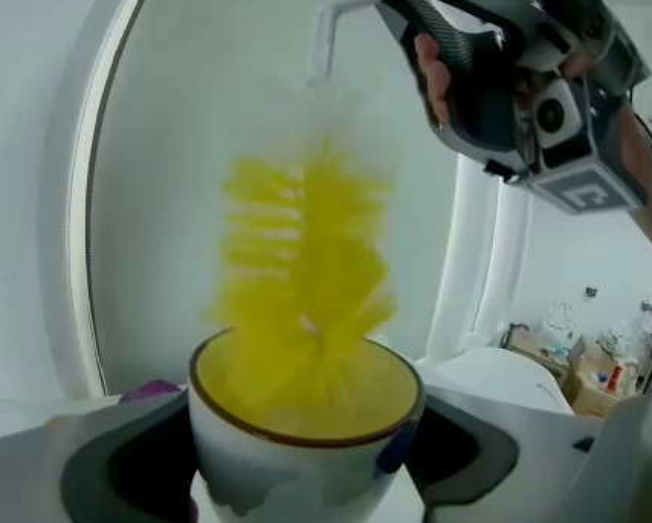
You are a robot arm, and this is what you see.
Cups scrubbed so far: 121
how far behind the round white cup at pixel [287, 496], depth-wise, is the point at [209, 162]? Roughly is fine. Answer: Roughly 35 cm.
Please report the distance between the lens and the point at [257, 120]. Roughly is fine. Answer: 44 cm.
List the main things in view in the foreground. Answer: Cup, yellow brush, gripper jaws, hand-held device, hand
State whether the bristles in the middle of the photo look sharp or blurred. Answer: Blurred
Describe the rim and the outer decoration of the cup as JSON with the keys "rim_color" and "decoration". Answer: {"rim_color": "brown", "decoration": "blue and grey-green patches on white"}
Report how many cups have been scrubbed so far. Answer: 121 cups
